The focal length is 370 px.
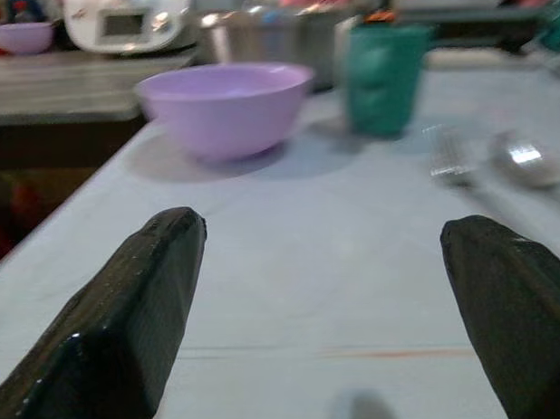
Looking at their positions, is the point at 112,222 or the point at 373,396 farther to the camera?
the point at 112,222

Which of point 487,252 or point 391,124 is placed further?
point 391,124

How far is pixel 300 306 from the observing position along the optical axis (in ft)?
0.56

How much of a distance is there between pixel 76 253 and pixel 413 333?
0.19m

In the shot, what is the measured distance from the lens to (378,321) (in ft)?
0.53

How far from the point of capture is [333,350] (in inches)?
5.89

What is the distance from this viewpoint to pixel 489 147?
1.054ft

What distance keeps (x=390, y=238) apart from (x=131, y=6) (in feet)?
2.82

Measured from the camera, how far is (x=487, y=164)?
0.967 feet

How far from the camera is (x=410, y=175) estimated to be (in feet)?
0.92

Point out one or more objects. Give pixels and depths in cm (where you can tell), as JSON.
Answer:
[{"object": "purple bowl", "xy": [225, 107]}, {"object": "fork", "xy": [445, 157], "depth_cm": 28.1}, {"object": "spoon", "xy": [524, 161], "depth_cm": 26.2}]

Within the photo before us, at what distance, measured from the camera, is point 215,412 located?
0.13 meters

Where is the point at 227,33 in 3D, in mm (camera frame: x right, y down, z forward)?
(-66, -223, 464)

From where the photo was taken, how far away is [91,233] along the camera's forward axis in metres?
0.23

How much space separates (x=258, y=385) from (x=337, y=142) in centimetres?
25.3

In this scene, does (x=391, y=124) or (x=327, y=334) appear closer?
(x=327, y=334)

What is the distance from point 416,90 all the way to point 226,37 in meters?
0.27

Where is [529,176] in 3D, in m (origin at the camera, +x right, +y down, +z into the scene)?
(0.178, -0.024, 0.258)
